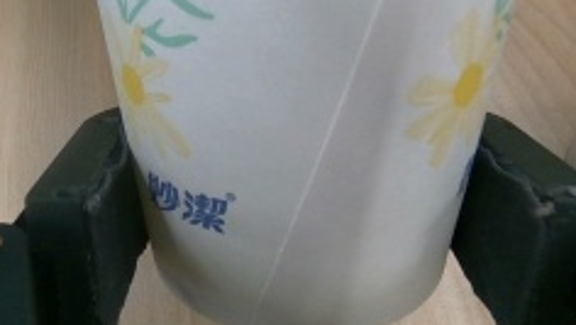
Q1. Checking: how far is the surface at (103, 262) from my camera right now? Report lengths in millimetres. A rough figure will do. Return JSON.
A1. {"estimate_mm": 72}

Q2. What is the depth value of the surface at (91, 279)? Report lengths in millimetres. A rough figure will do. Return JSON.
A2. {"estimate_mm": 69}

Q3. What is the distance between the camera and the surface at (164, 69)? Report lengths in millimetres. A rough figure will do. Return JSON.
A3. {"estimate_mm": 62}

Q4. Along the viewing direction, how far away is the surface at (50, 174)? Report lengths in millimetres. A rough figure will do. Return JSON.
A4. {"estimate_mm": 72}

